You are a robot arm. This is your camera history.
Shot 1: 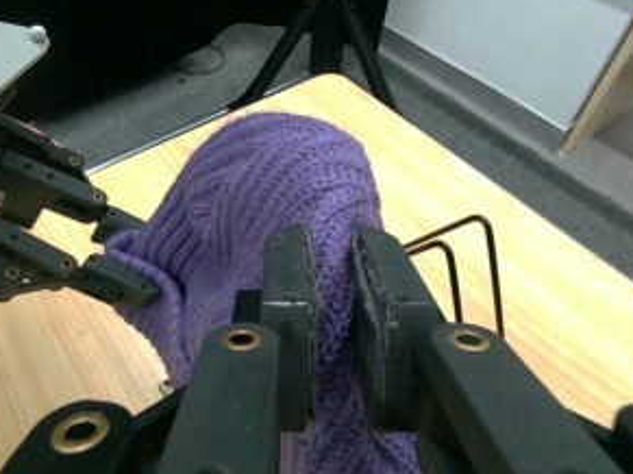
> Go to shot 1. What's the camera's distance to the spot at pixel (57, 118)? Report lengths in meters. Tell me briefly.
Somewhere near 1.47 meters.
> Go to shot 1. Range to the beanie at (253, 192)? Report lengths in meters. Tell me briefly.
0.14 meters from the camera.
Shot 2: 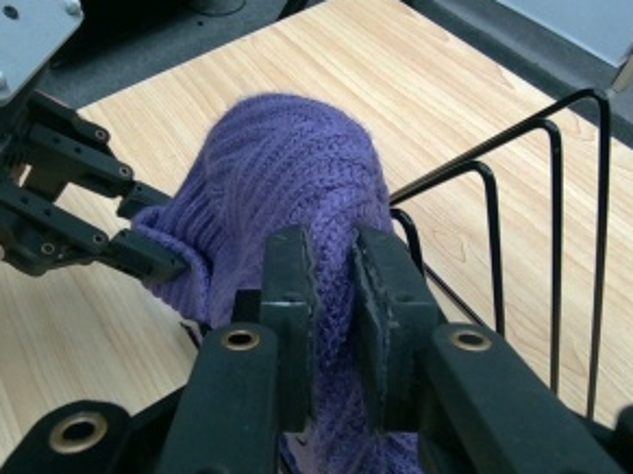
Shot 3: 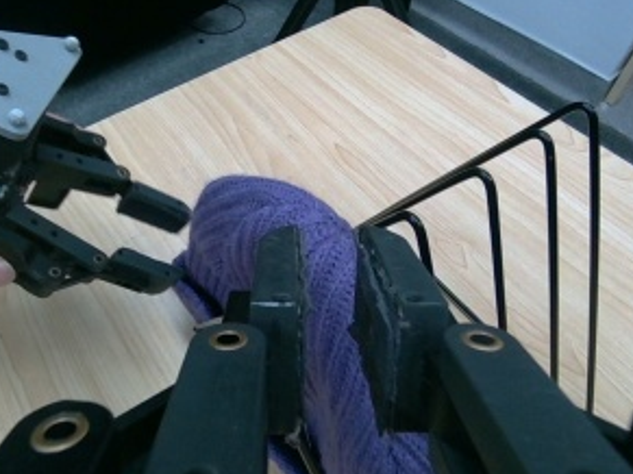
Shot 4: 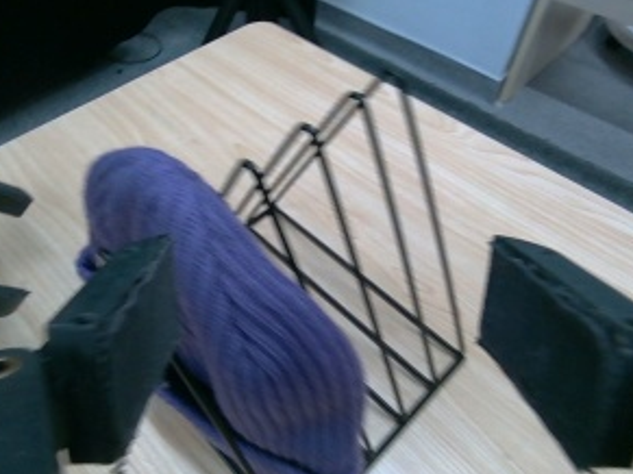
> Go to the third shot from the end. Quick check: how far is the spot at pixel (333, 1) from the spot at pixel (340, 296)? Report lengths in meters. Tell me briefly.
Estimated: 0.50 meters.
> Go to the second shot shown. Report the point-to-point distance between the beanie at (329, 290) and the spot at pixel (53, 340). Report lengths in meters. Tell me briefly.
0.27 meters or so.
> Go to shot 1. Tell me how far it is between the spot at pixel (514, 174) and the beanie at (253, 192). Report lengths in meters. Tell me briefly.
Around 1.36 meters.
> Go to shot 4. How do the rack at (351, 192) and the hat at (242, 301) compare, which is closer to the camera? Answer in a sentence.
The nearer one is the hat.
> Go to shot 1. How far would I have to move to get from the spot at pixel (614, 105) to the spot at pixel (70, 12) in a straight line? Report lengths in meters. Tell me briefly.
Looks like 1.57 meters.
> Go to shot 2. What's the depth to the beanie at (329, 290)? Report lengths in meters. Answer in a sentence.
That's 0.10 meters.
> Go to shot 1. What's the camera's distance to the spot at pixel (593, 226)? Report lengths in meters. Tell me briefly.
1.26 meters, roughly.
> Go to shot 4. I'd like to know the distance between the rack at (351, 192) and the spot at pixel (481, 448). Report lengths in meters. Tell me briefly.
Somewhere around 0.22 meters.
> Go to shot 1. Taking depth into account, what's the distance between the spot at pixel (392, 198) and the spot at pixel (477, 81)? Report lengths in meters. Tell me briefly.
1.23 meters or so.
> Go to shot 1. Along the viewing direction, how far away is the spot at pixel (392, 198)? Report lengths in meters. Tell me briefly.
Around 0.47 meters.
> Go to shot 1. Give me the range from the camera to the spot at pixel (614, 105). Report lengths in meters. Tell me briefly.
1.41 meters.
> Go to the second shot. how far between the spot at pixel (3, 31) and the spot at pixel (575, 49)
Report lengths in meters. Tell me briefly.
About 1.50 meters apart.
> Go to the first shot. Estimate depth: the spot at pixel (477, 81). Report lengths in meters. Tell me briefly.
1.52 meters from the camera.
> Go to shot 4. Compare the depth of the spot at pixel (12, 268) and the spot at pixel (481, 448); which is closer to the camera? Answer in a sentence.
Pretty sure it's the spot at pixel (481, 448).
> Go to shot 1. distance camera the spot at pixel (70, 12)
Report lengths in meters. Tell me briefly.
Estimated at 1.25 meters.
